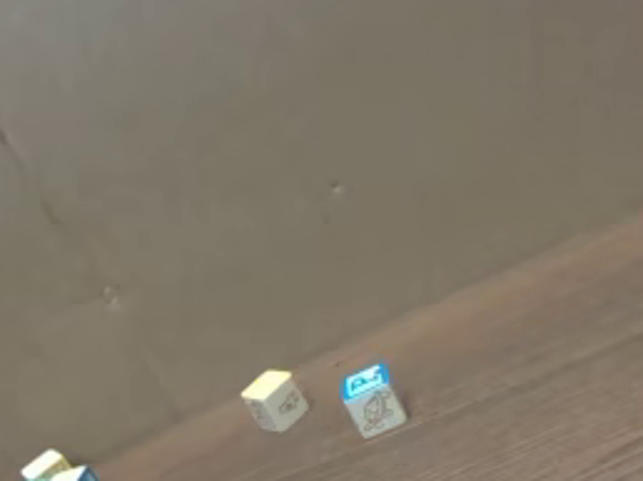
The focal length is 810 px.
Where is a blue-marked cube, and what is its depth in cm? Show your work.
Pixel: (372, 402)
Endpoints: (360, 373), (385, 432)
Span in the image = sqrt((385 - 360)**2 + (432 - 373)**2) = 64 px
True span ~ 4.0 cm
Depth = focal length * true span / span in the image = 810 * 4.0 / 64 = 50.6 cm
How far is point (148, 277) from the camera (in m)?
0.620
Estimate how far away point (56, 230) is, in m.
0.601
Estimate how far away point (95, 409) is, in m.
0.665
